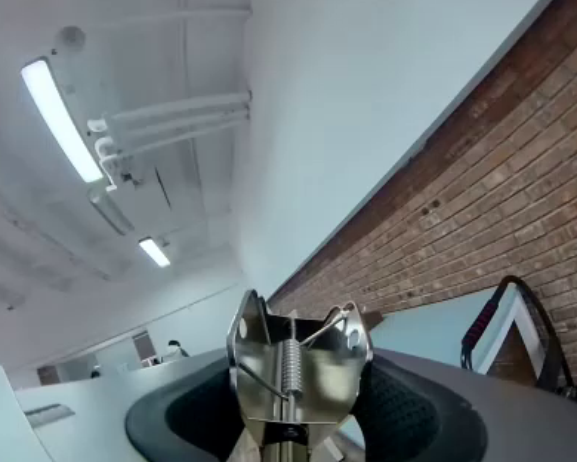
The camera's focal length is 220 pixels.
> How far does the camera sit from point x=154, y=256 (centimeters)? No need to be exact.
362 cm
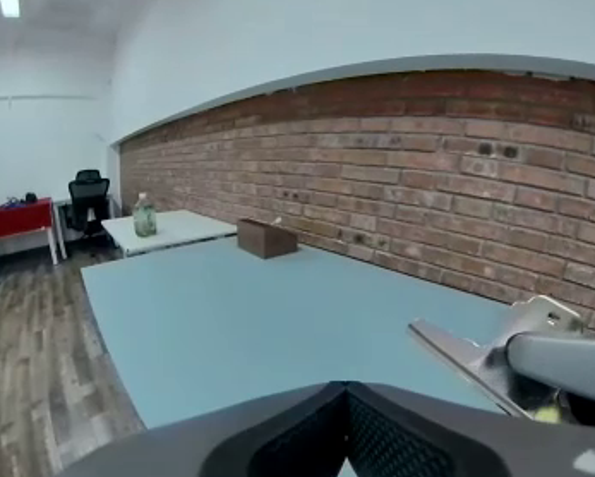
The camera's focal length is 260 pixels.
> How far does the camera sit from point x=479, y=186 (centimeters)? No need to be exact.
63 cm
